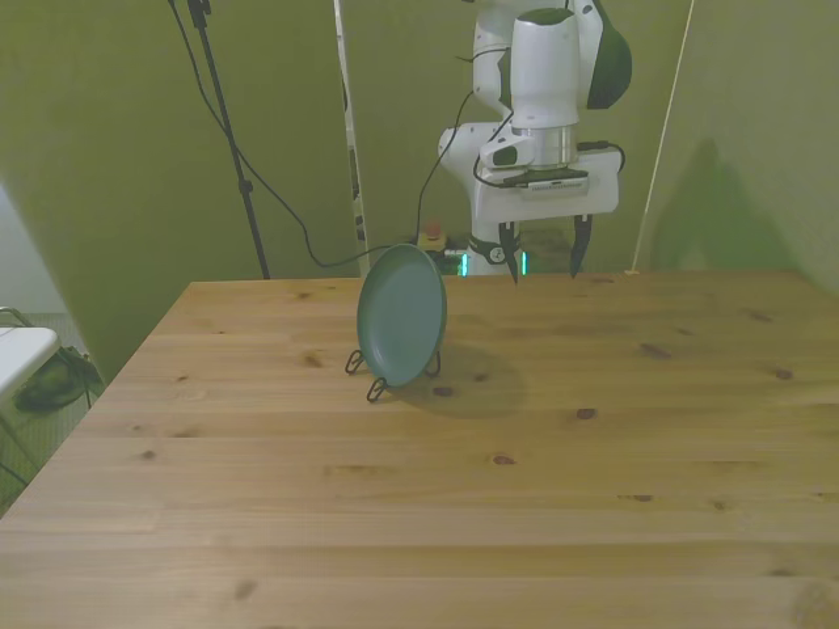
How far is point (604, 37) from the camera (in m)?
0.672
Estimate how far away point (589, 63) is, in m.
0.668
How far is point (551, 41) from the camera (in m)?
0.586
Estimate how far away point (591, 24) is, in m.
0.711
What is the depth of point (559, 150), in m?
0.640
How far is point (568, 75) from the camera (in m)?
0.603
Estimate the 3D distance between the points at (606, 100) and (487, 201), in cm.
21.4
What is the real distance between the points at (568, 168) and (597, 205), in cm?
6.6
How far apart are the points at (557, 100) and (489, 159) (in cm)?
10.5
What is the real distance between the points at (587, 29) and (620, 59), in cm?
8.8
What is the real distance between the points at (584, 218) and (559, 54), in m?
0.218
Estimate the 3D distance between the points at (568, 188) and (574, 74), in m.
0.143
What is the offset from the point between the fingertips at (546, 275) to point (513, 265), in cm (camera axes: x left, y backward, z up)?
5.3, 1.9, 1.4
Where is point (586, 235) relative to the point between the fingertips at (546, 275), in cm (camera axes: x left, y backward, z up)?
-4.7, 4.2, 5.5
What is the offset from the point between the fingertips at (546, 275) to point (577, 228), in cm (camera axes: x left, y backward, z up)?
-3.3, 4.7, 6.3
